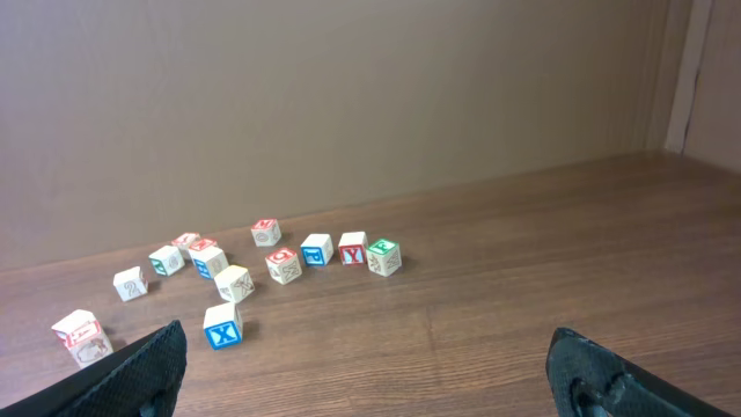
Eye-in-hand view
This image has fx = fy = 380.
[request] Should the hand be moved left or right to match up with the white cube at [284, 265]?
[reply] left
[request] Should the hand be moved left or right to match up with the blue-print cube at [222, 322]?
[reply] left
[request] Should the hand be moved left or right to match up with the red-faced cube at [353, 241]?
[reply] left
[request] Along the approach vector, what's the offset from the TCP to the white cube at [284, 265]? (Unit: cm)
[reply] About 31 cm along the axis.
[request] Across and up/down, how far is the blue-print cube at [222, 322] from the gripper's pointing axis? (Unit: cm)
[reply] Move 14 cm left and 18 cm down.
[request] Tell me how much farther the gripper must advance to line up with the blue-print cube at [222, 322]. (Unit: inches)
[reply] Roughly 8 in.
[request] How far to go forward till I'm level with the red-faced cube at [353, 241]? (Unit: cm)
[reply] Around 33 cm forward.
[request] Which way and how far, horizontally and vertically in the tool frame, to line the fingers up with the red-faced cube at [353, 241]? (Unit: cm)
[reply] Shift 2 cm left and 16 cm down.
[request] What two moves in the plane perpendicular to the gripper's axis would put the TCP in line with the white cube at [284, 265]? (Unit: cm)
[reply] It's 10 cm left and 18 cm down in the gripper's frame.
